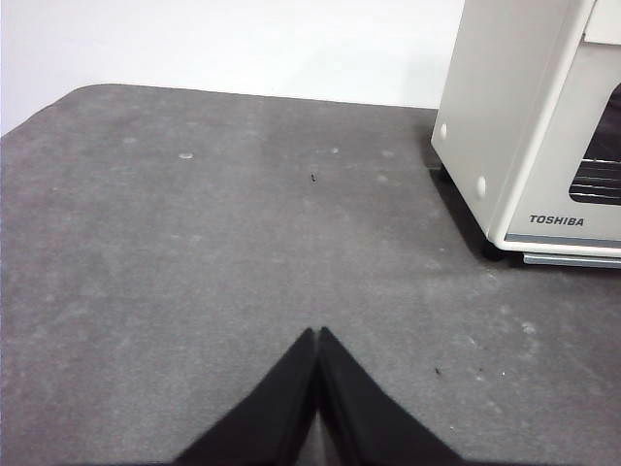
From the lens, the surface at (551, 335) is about 30cm away.
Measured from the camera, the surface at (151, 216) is 38cm away.
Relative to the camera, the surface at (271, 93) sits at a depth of 70cm.
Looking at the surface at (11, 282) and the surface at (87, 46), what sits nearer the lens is the surface at (11, 282).
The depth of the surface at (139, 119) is 57cm.
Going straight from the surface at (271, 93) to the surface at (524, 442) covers 60cm.
